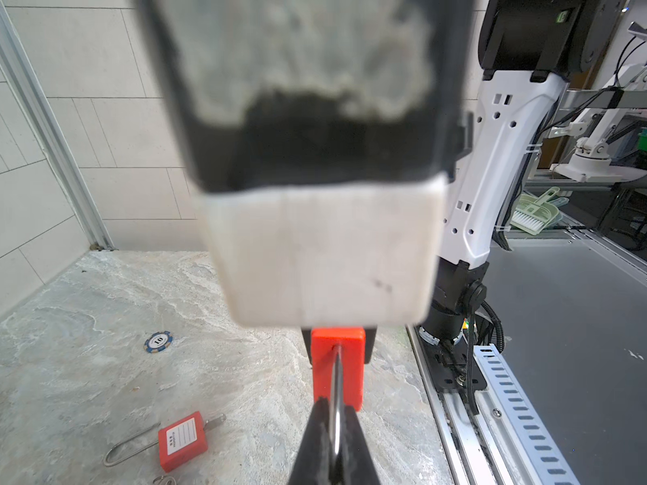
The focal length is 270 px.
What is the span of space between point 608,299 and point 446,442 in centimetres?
46.6

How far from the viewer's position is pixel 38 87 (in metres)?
0.56

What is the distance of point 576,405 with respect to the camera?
34.2 cm

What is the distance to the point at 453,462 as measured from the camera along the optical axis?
0.29 meters

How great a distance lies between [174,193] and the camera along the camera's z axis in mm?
678

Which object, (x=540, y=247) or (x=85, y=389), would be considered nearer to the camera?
(x=85, y=389)

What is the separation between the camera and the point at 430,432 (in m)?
0.32

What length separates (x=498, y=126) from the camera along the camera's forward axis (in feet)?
0.90

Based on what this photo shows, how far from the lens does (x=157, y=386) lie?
375 mm

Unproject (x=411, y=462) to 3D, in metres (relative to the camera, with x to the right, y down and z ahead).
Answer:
(0.101, 0.235, 0.295)

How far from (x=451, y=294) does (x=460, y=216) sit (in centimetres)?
10.0

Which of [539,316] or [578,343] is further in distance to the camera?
[539,316]

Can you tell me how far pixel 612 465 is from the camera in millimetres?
287

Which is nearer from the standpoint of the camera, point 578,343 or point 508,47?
point 508,47

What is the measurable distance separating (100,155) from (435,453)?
0.83 m

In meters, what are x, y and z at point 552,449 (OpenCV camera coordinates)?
(0.269, 0.226, 0.301)

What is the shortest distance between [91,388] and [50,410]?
4.5 centimetres
